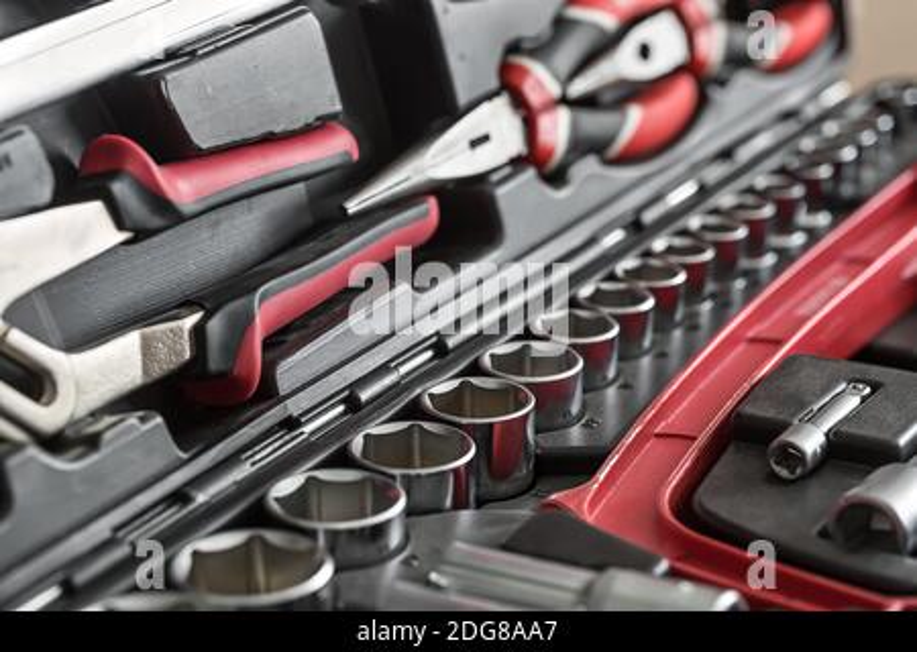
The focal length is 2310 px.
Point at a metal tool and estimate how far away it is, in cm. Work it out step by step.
Pixel: (545, 127)
Edge pixels: (345, 204), (691, 78)
Apparent size = √((691 − 345)² + (204 − 78)²) = 368 px
Actual size ≈ 11.3 cm
Depth = focal length × actual size / apparent size = 2310 × 11.3 / 368 = 70.9 cm
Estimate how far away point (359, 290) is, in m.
0.649
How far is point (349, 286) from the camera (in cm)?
64.6
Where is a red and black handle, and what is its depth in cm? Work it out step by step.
Pixel: (204, 176)
Edge pixels: (80, 192), (357, 151)
Apparent size = √((357 − 80)² + (192 − 151)²) = 280 px
Actual size ≈ 7.3 cm
Depth = focal length × actual size / apparent size = 2310 × 7.3 / 280 = 60.2 cm
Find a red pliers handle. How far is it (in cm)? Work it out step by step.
Pixel: (614, 125)
Edge pixels: (530, 149), (699, 102)
Apparent size = √((699 − 530)² + (149 − 102)²) = 175 px
Actual size ≈ 5.7 cm
Depth = focal length × actual size / apparent size = 2310 × 5.7 / 175 = 75.2 cm
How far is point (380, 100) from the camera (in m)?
0.704
